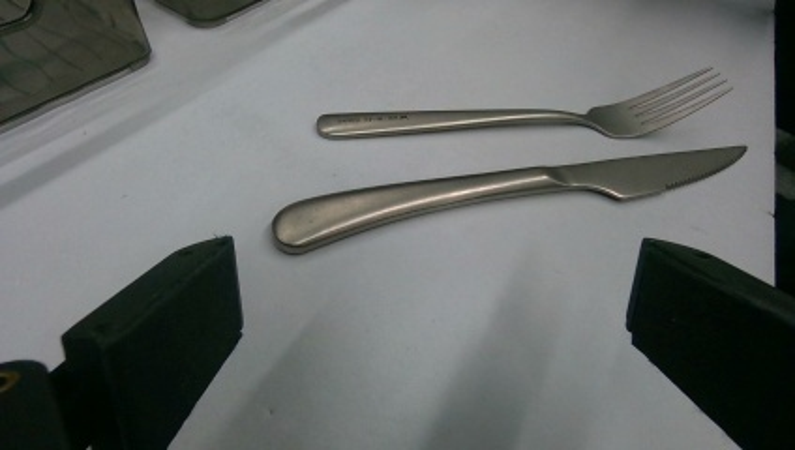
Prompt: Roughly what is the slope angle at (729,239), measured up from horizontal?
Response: approximately 0°

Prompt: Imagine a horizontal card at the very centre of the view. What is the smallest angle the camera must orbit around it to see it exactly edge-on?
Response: approximately 54°

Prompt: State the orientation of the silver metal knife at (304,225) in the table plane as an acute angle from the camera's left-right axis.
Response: approximately 16°

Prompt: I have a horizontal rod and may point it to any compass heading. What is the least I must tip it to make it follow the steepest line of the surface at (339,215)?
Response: approximately 1°

